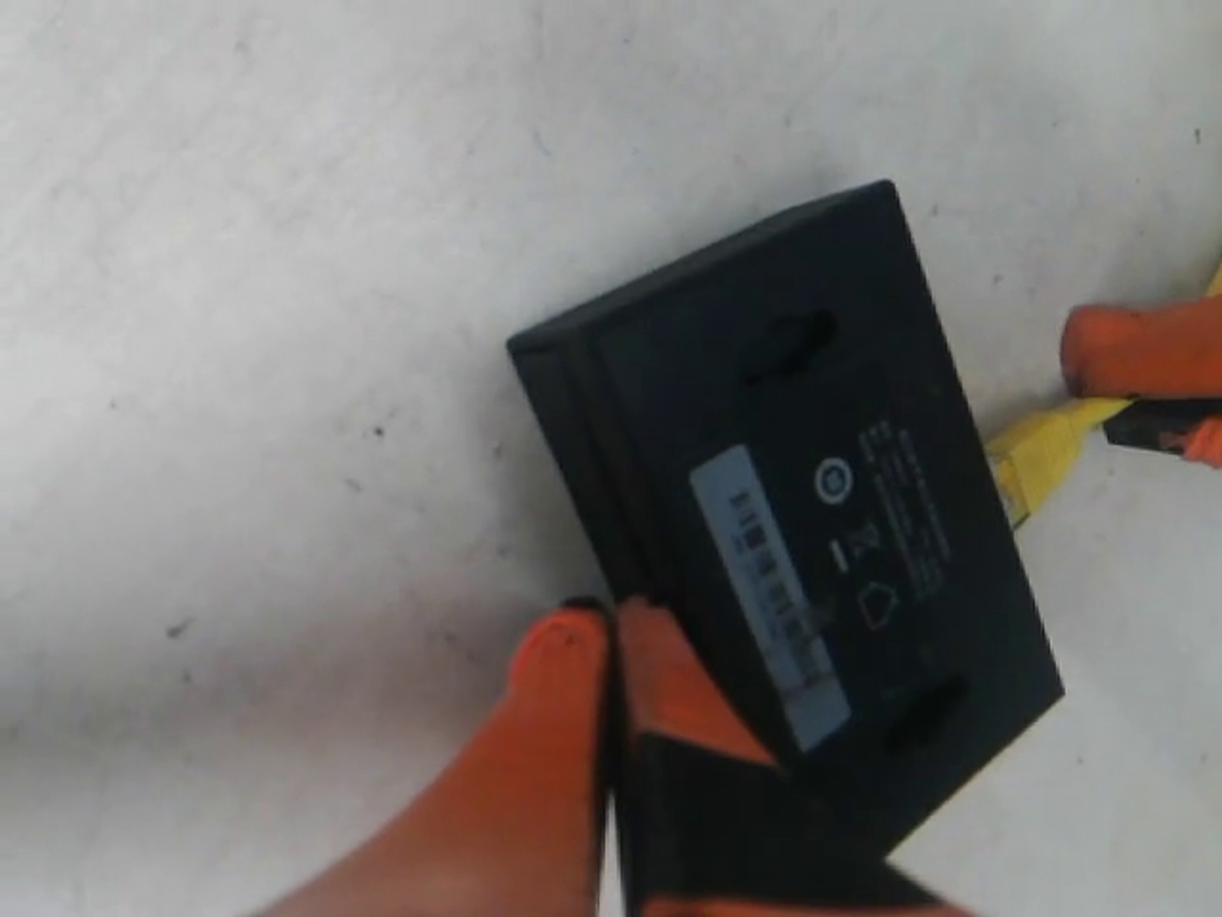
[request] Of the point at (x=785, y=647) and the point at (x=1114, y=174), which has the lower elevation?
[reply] The point at (x=1114, y=174).
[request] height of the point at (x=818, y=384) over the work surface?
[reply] Approx. 2.7 centimeters.
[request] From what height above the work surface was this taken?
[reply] Approx. 12.5 centimeters.
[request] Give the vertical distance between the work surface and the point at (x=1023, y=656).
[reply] Approx. 2.7 centimeters.
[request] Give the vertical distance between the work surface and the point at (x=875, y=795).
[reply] Approx. 2.8 centimeters.
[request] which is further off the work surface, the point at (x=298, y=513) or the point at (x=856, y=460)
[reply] The point at (x=856, y=460).
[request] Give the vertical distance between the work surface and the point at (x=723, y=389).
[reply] Approx. 2.7 centimeters.
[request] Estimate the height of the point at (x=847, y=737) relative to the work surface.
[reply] Approx. 2.8 centimeters.
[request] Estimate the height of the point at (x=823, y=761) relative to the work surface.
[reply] Approx. 2.8 centimeters.
